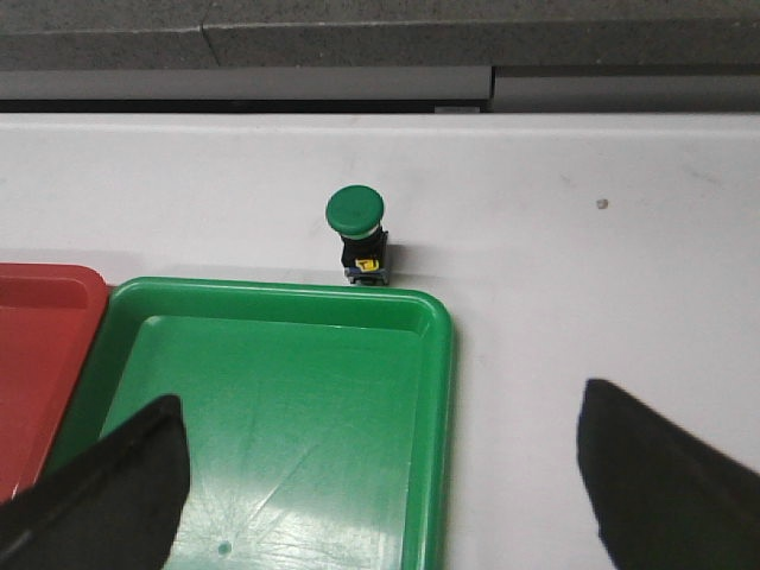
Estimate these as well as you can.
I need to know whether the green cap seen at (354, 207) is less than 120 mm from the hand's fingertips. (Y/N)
N
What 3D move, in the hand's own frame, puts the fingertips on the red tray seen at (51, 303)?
253 mm left, 110 mm down and 313 mm forward
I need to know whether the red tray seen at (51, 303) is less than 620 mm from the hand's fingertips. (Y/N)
Y
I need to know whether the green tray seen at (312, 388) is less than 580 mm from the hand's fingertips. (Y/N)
Y
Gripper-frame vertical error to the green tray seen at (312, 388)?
142 mm down
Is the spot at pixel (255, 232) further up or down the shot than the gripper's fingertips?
up
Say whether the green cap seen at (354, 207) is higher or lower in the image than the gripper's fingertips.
higher
